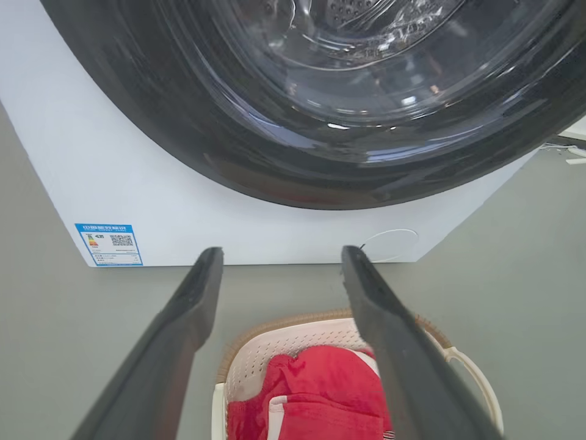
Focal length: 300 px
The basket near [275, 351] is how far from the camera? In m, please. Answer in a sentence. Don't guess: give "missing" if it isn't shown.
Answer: The basket near [275, 351] sits about 0.356 meters away.
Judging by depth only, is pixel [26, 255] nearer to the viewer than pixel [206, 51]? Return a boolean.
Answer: False
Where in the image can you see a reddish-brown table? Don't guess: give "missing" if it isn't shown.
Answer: missing
